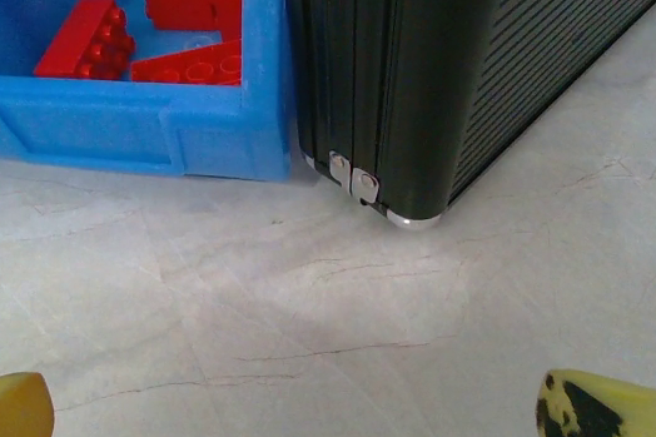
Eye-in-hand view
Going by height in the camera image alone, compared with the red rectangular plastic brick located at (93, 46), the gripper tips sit lower.
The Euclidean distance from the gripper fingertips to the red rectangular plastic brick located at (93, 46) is 0.205m.
